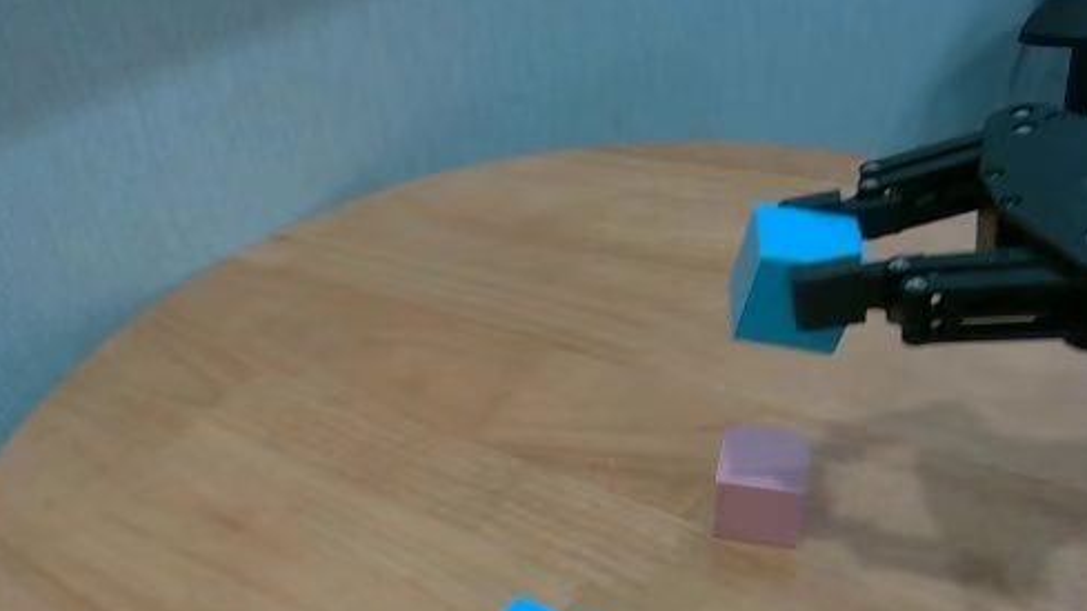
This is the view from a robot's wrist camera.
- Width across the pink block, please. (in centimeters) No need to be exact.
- 3 centimeters
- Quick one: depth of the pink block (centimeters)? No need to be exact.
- 31 centimeters
